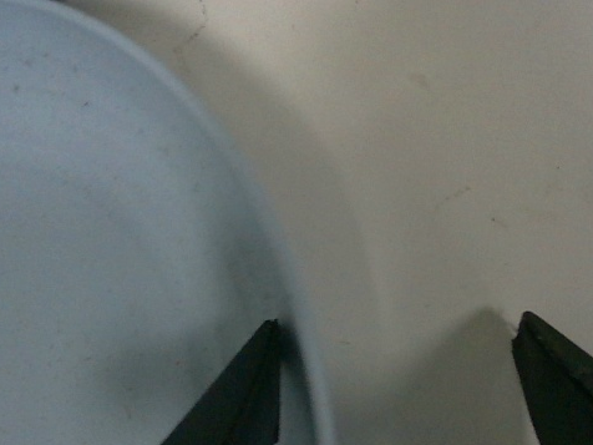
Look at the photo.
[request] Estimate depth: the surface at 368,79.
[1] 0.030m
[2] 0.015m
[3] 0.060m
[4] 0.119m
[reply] 4
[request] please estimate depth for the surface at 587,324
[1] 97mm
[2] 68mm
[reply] 1
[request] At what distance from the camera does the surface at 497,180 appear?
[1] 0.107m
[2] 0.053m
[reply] 1
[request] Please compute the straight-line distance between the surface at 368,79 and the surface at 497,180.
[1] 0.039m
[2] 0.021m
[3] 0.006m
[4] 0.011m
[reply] 1
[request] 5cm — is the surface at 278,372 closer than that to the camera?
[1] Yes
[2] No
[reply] 2
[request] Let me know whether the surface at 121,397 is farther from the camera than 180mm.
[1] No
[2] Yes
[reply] 1
